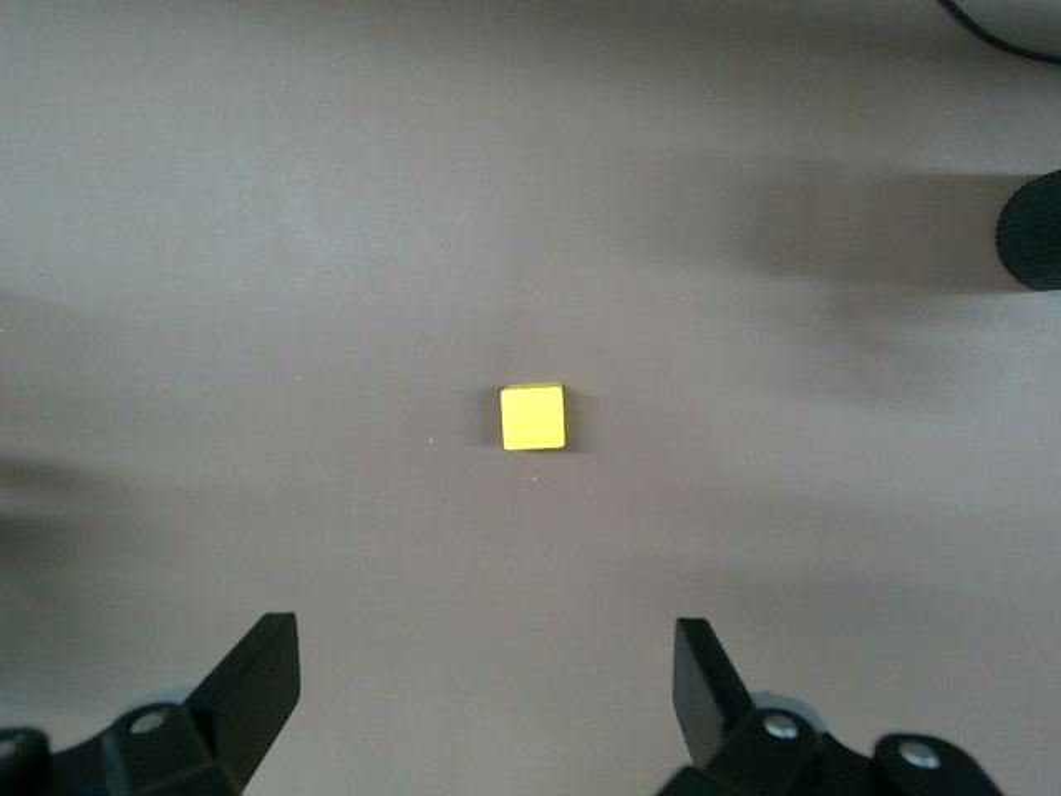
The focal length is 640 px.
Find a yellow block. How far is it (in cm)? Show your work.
Location: (532, 407)
Opposite edges: (531, 385), (534, 448)
Size in pixels = √((534 - 531)² + (448 - 385)²) = 63 px
Real size ≈ 5.1 cm
Distance from the camera = focal length × real size / size in pixels = 640 × 5.1 / 63 = 51.8 cm
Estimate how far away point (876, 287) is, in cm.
53.7
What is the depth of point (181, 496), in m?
0.589
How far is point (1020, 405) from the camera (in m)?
0.542
